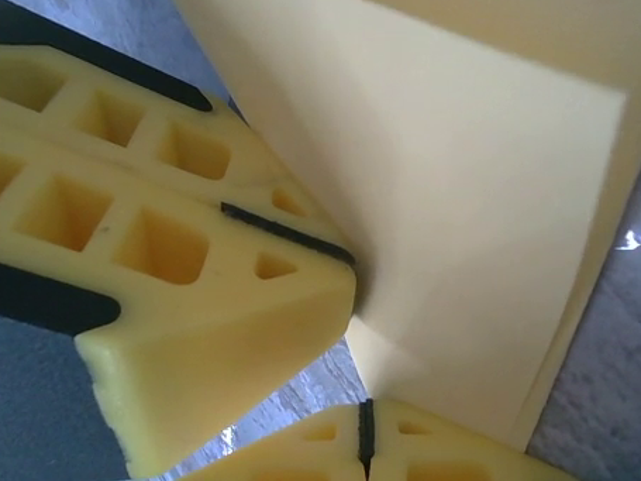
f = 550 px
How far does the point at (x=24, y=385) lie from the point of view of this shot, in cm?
6.5

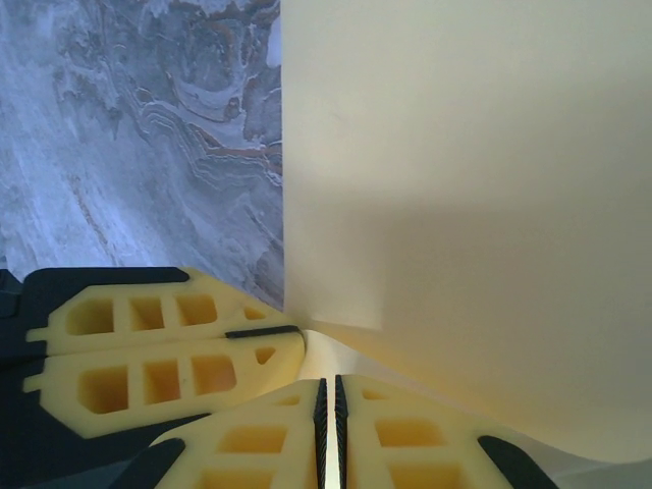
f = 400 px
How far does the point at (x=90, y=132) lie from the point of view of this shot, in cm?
22.2

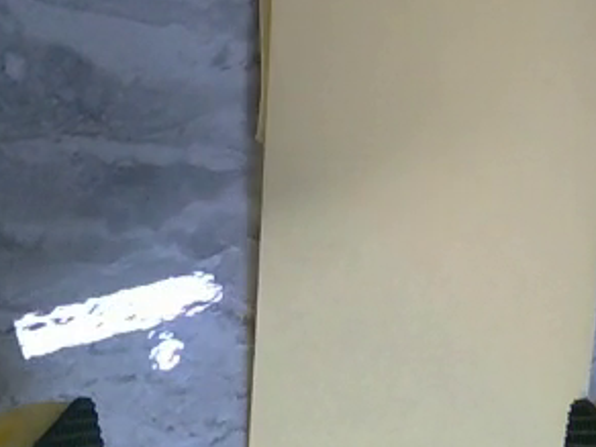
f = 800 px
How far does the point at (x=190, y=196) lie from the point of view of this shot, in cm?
11.0

